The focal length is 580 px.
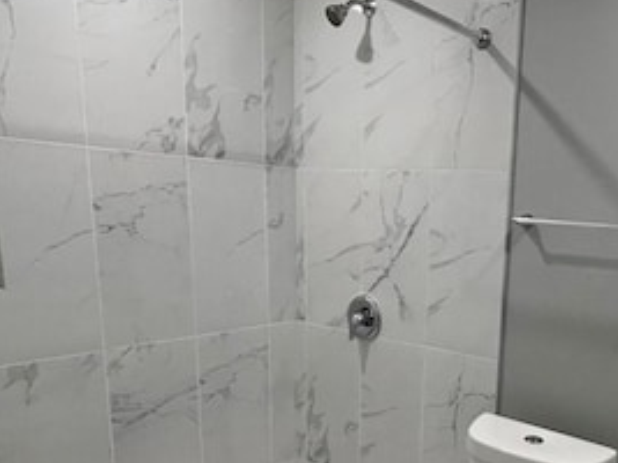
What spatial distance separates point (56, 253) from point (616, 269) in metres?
1.54

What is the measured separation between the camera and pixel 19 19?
1839mm

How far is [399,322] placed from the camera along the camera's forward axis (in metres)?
1.98

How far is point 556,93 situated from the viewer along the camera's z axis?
159 cm

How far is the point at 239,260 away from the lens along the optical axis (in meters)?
2.21

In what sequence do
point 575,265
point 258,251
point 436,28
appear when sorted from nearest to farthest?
1. point 575,265
2. point 436,28
3. point 258,251

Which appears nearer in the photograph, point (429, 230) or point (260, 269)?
point (429, 230)

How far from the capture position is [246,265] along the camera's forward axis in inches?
87.8

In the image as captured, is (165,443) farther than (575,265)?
Yes

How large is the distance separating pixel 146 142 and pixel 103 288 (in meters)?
0.45

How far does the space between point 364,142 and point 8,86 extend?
94 centimetres

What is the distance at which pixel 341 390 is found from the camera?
218cm

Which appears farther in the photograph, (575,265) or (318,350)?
(318,350)

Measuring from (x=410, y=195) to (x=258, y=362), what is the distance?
0.87 meters

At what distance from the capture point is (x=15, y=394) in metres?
1.79

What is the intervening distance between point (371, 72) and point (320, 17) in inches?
12.2

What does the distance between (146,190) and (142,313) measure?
0.37m

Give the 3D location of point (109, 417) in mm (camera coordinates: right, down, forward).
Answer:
(-571, 582, 1940)

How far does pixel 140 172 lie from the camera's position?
201 cm

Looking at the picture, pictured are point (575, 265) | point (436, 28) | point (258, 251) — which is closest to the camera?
point (575, 265)

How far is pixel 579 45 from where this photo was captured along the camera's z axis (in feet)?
5.05

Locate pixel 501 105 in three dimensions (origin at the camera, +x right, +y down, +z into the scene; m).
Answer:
(0.57, -0.37, 1.71)

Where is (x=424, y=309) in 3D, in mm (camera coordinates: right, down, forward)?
(387, 257, 1899)
